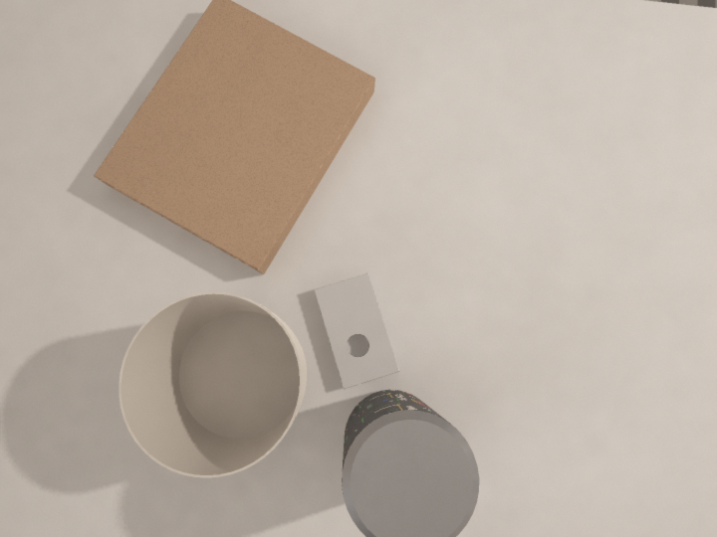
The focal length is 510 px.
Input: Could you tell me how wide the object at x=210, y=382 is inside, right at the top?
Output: 10 centimetres
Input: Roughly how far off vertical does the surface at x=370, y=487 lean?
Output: 90°
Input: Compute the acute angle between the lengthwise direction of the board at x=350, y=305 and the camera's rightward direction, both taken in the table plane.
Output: 73°
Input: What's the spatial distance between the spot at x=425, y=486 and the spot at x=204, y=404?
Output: 18 centimetres
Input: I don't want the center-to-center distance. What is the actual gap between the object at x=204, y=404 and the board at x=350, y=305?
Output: 2 centimetres
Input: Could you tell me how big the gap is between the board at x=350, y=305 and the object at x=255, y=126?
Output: 4 centimetres
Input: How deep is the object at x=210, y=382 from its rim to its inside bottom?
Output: 8 centimetres
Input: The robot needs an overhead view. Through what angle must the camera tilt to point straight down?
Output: 9°
